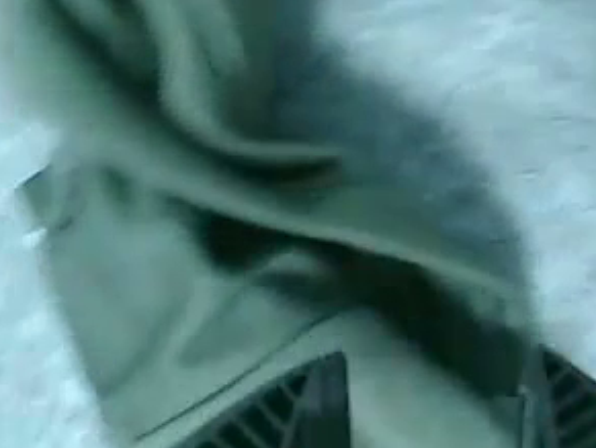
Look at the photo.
Tell me how far into the scene pixel x=187, y=361 sits, measured from the camera.
[A] 100mm [B] 215mm
B
Which has more distance from the camera: pixel x=537, y=287 or pixel x=322, y=391?
[A] pixel x=537, y=287 [B] pixel x=322, y=391
A
depth from camera for pixel x=68, y=183
[A] 110mm [B] 223mm
B
Find the depth of pixel x=238, y=332.
[A] 129mm [B] 210mm [C] 49mm [D] 80mm
B
is pixel x=379, y=420 closer than 100mm to the camera
[A] Yes [B] No
B
pixel x=134, y=248 further than 300mm from cam
[A] No [B] Yes
A
Distance of pixel x=379, y=420 relative to pixel x=537, y=287?
[A] 48mm [B] 23mm
A
